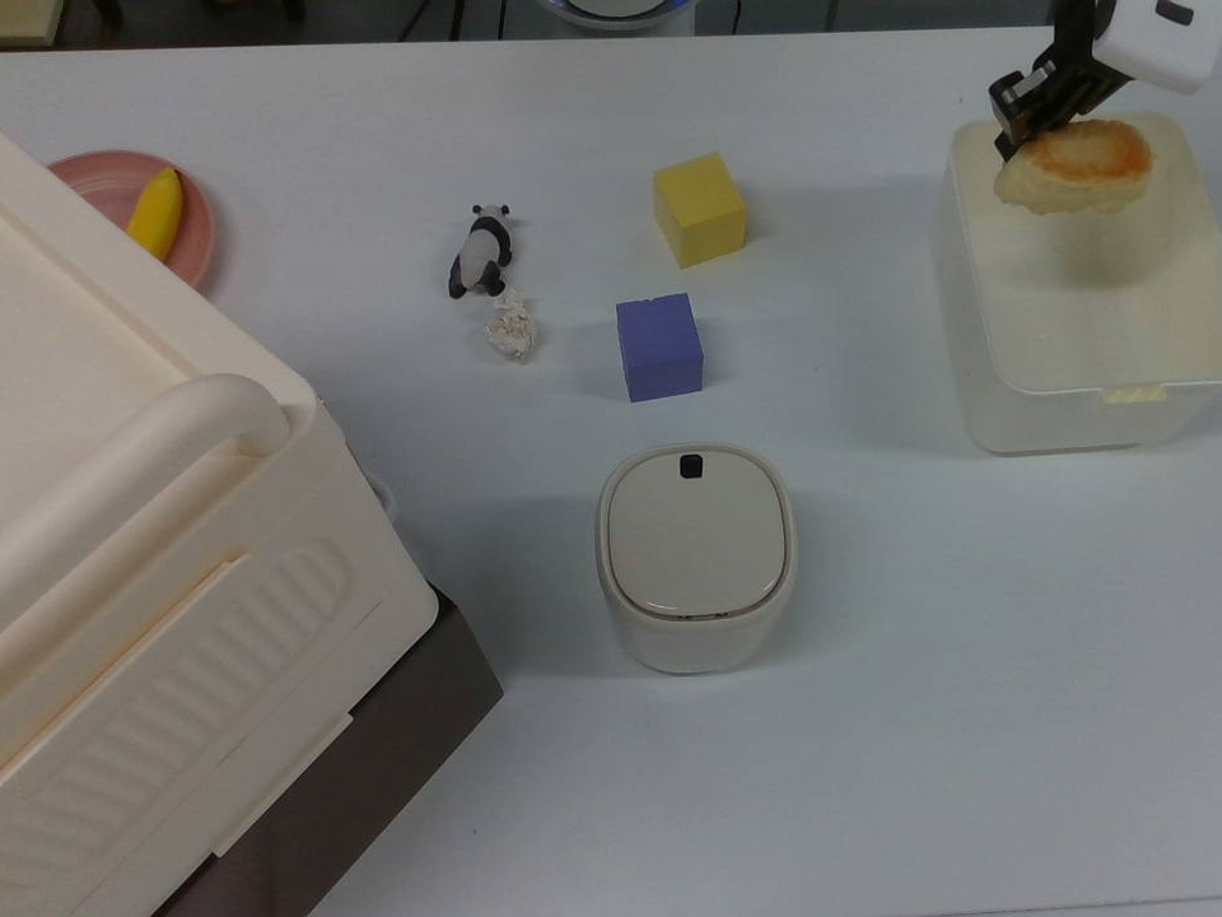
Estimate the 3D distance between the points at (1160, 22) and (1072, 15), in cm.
8.8
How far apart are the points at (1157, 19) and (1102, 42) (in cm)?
3.0
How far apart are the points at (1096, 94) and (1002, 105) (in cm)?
7.3
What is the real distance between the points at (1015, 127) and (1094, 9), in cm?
10.1
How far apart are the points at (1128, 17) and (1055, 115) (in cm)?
15.1
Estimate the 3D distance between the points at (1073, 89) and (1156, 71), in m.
0.114
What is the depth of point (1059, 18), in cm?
70.4
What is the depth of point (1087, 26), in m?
0.684
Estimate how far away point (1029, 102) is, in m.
0.740
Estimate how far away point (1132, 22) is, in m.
0.613
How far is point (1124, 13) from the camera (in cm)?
61.3
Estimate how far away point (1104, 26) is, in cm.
62.6
